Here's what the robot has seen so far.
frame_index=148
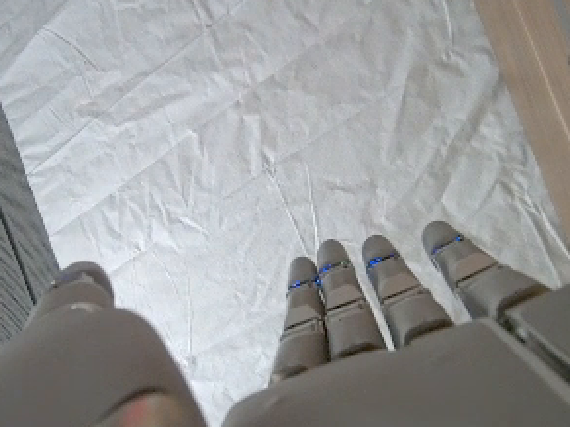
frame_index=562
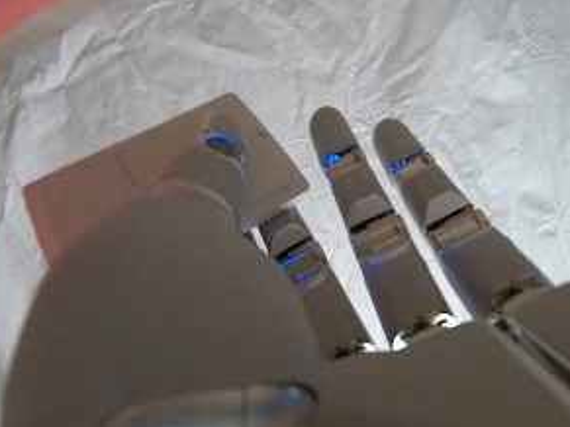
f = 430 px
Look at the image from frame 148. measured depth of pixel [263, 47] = 695mm
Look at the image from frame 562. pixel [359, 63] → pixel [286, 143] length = 157mm
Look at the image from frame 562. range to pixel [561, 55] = 698mm
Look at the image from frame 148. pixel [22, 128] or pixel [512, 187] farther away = pixel [22, 128]
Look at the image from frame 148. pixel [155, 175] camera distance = 768mm
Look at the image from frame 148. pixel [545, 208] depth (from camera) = 596mm
